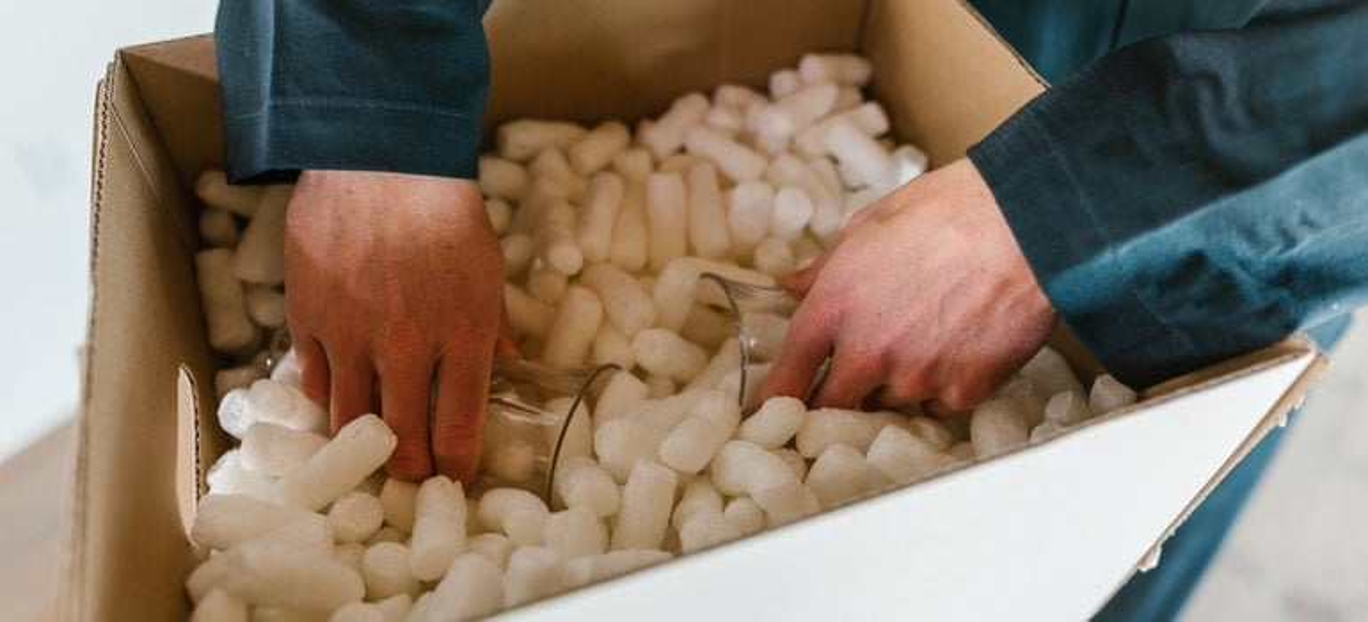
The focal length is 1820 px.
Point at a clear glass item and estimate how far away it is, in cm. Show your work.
Pixel: (521, 418)
Edges: (265, 358), (585, 432)
Apparent span = √((585 - 265)² + (432 - 358)²) = 328 px
True span ≈ 13.0 cm
Depth = focal length × true span / apparent span = 1820 × 13.0 / 328 = 72.1 cm
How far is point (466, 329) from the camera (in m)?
0.70
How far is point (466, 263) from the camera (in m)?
0.72
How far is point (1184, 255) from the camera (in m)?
0.64
